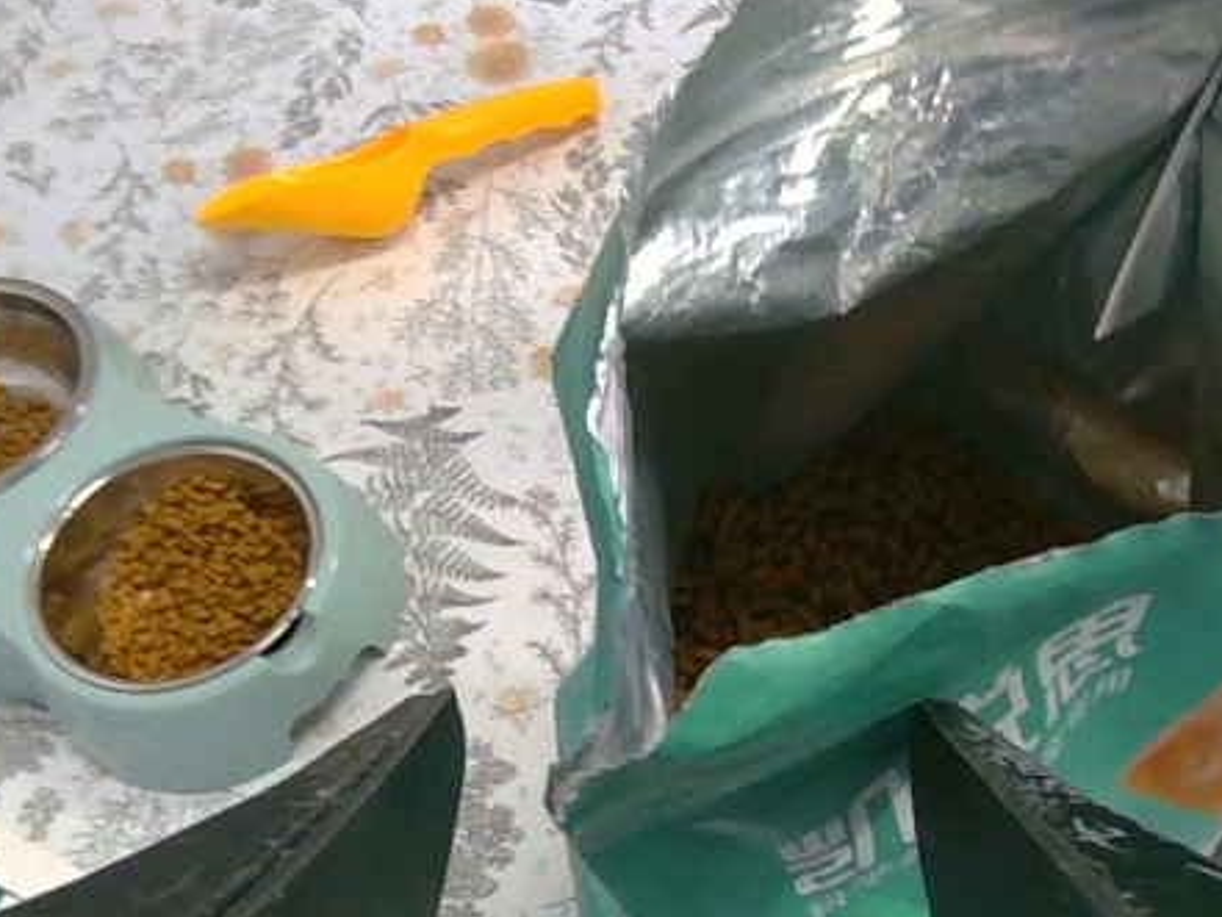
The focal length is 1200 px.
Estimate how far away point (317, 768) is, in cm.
11.7
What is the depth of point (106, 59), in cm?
72.5
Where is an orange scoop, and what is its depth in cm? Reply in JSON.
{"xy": [403, 156], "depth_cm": 62.6}
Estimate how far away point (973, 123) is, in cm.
17.7
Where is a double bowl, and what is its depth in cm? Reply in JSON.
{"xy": [225, 732], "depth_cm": 47.5}
